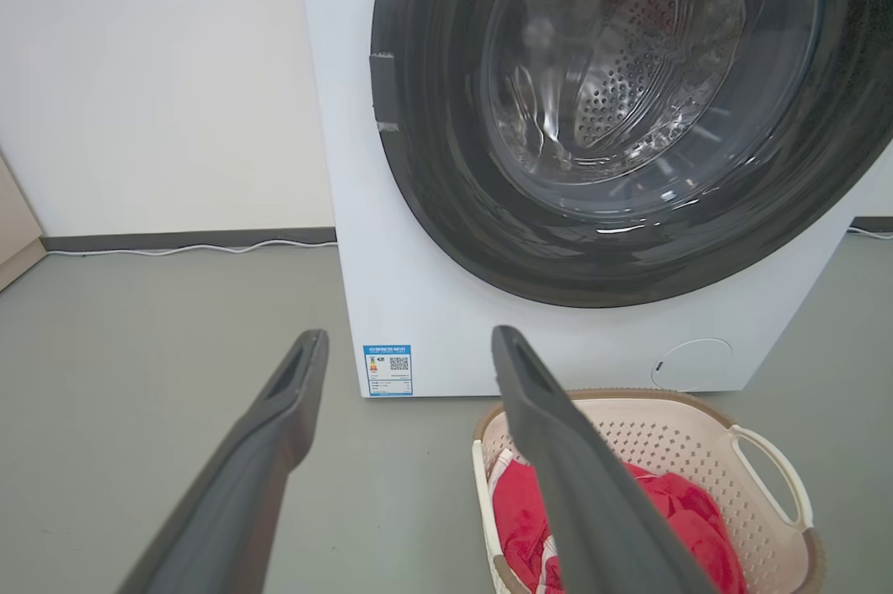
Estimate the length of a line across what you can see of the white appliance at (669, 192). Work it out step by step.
Real size ~ 57.9 cm
Opposite edges: (332, 192), (868, 192)
Size in pixels = 868 - 332 = 536 px
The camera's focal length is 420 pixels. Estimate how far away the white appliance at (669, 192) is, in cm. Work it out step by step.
Distance = focal length * real size / size in pixels = 420 * 57.9 / 536 = 45.4 cm
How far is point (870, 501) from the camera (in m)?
0.52
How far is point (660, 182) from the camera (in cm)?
44.6
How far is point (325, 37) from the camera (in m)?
0.37
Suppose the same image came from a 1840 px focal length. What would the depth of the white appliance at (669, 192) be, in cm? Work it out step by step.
Distance = focal length * real size / size in pixels = 1840 * 57.9 / 536 = 198.8 cm
